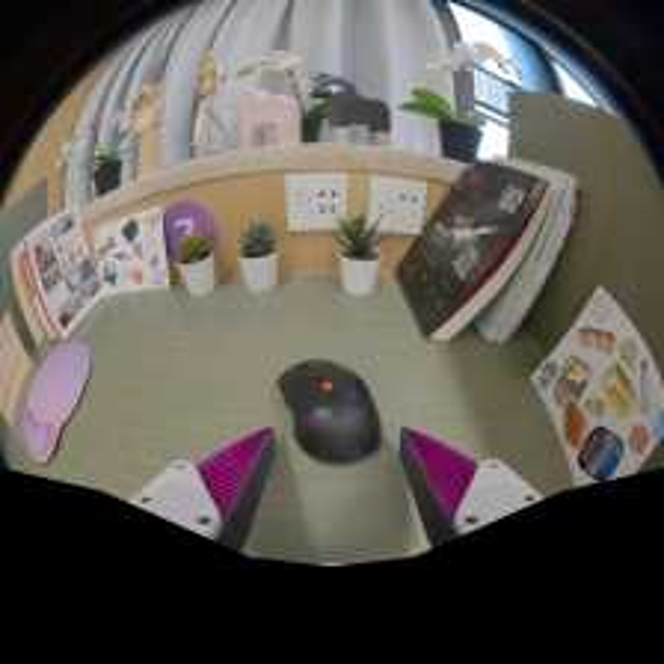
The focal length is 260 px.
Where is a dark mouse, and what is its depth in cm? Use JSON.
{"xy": [336, 416], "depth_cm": 18.0}
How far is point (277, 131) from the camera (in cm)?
32.2
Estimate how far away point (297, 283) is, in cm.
40.1
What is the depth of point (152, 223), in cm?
33.8
